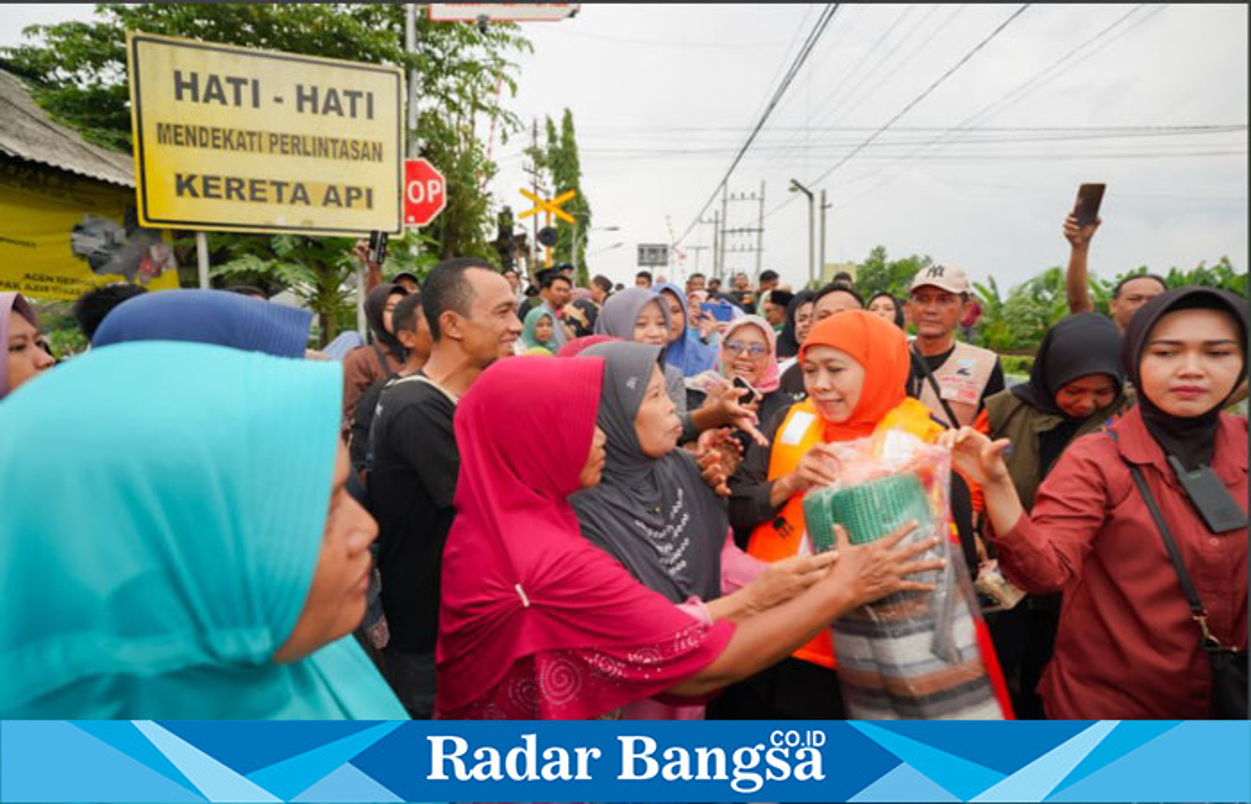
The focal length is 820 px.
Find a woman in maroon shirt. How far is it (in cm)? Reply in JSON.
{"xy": [1119, 527], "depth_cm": 158.1}
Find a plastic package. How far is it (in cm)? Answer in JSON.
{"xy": [905, 624], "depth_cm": 147.1}
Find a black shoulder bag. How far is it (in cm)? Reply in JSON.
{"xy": [1198, 613], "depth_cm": 150.4}
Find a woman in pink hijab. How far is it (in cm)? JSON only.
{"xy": [572, 586], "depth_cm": 144.1}
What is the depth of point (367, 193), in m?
3.885
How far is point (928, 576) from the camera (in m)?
1.483
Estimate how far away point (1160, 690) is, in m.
1.557
